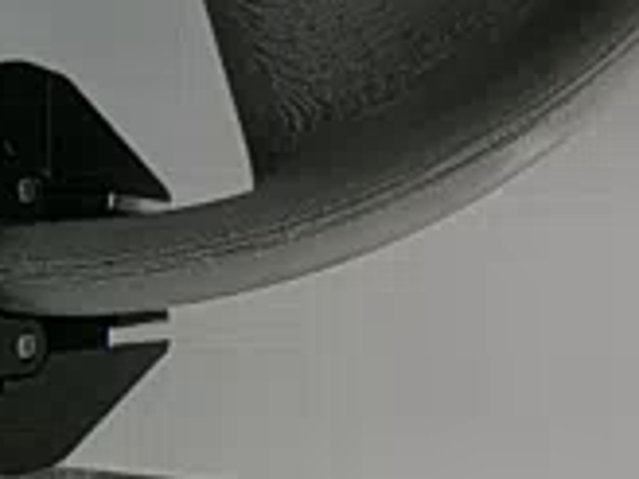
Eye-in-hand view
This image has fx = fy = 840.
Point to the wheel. 453,165
